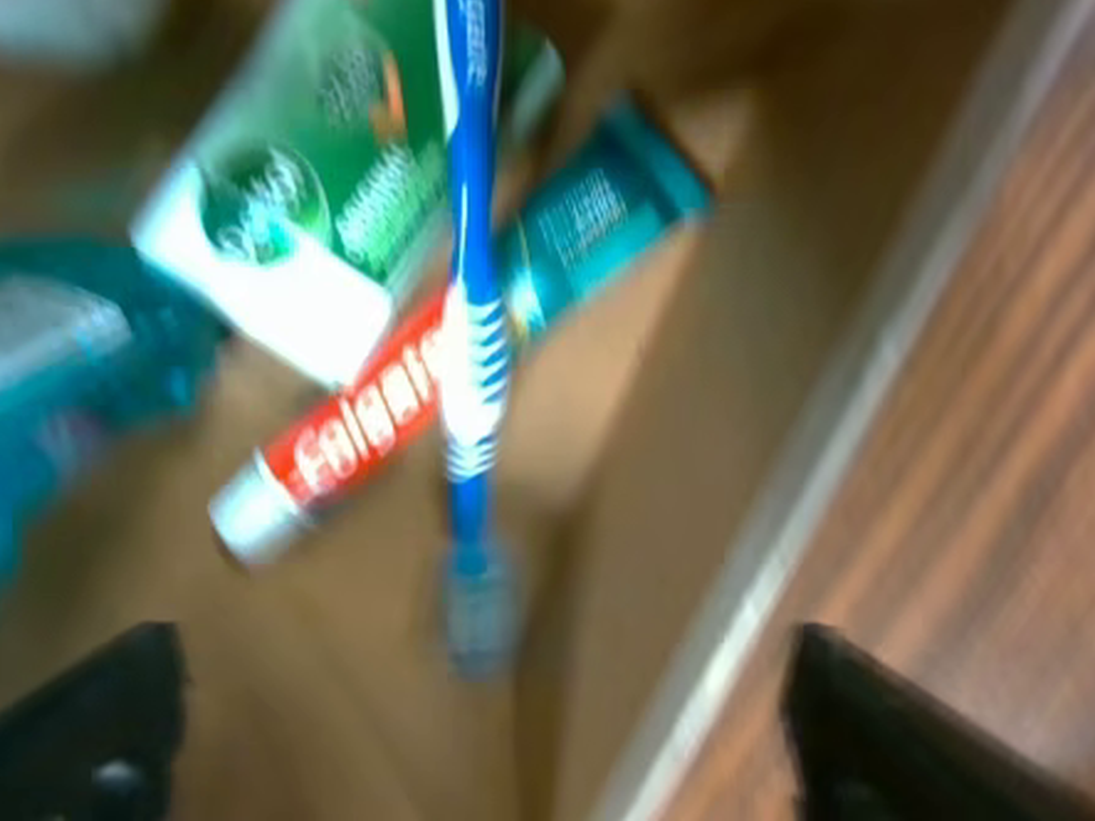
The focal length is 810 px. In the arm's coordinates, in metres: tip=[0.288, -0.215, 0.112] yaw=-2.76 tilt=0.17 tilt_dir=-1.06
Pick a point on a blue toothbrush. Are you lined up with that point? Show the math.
Blue toothbrush: pixel (478, 399)
Going straight down, the gripper lands at: (492, 410)
Gap right in the image ≈ -0.003 m
Gap up in the image ≈ 0.003 m
Image right, in the arm's axes = (cos(yaw), sin(yaw)) = (cos(-2.76), sin(-2.76)) = (-0.928, -0.372)
Image up, in the arm's axes = (-sin(yaw), cos(yaw)) = (0.372, -0.928)
Move = gap right × image right + gap up × image up = -0.003 × (-0.928, -0.372) + 0.003 × (0.372, -0.928) = (0.004, -0.002) m
Goal = tip + move = (0.288, -0.215) + (0.004, -0.002) = (0.292, -0.217) m
Distance to move = √(0.004² + (-0.002)²) = 0.004 m
Lined up (within 0.02 m)? 0.004 < 0.02, so yes
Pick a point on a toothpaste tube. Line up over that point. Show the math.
Toothpaste tube: pixel (626, 189)
Going straight down, the gripper lands at: (492, 410)
Gap right in the image ≈ 0.031 m
Gap up in the image ≈ 0.049 m
Image right, in the arm's axes = (cos(yaw), sin(yaw)) = (cos(-2.76), sin(-2.76)) = (-0.928, -0.372)
Image up, in the arm's axes = (-sin(yaw), cos(yaw)) = (0.372, -0.928)
Move = gap right × image right + gap up × image up = 0.031 × (-0.928, -0.372) + 0.049 × (0.372, -0.928) = (-0.011, -0.057) m
Goal = tip + move = (0.288, -0.215) + (-0.011, -0.057) = (0.277, -0.272) m
Distance to move = √((-0.011)² + (-0.057)²) = 0.058 m
Lined up before moving (within 0.02 m)? 0.058 ≥ 0.02, so no
